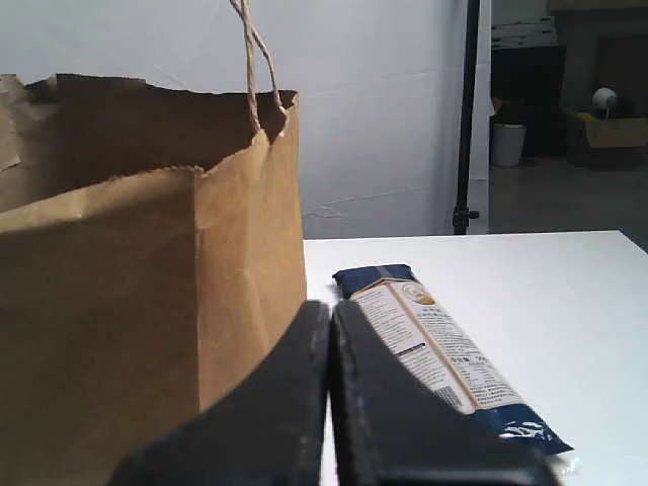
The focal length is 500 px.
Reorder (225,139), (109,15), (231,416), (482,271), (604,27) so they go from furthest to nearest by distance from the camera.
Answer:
(604,27), (109,15), (482,271), (225,139), (231,416)

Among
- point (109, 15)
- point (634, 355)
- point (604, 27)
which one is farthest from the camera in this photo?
point (604, 27)

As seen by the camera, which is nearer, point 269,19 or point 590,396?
point 590,396

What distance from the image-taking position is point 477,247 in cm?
67.0

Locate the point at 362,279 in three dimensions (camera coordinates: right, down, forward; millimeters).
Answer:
(45, 64, 562)

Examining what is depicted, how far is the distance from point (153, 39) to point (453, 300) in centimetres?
66.8

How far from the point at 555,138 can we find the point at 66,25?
2757 millimetres

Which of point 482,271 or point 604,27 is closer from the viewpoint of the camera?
point 482,271

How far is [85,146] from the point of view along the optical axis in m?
0.38

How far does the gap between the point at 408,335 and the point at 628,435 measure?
18.0cm

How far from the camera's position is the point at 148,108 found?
0.36m

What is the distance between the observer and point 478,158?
3.110ft

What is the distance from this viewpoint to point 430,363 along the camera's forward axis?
42.2cm

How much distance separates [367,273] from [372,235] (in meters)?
0.44

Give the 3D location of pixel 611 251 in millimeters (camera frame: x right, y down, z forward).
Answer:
(366, 36, 639)

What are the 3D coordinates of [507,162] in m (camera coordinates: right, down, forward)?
(1.044, -0.341, 2.832)

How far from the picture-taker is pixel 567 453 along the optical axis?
36.0cm

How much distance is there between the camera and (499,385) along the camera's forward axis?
40.5 centimetres

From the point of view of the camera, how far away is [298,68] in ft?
2.89

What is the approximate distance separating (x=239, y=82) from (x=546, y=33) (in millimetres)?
2444

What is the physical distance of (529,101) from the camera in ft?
9.43

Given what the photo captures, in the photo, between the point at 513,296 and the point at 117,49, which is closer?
the point at 513,296

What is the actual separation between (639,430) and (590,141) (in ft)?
8.89
